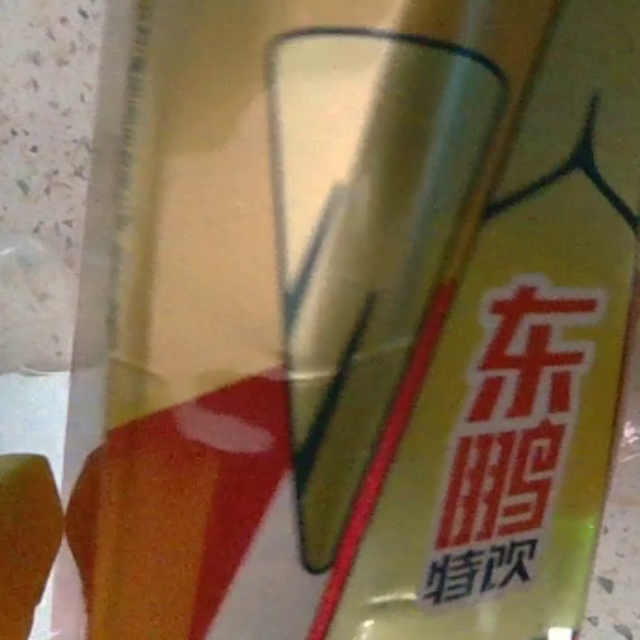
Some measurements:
[INFO] the gold-labelled bottle at (397, 231) alignment move from the gripper axis: 0.1 cm left / 4.5 cm up
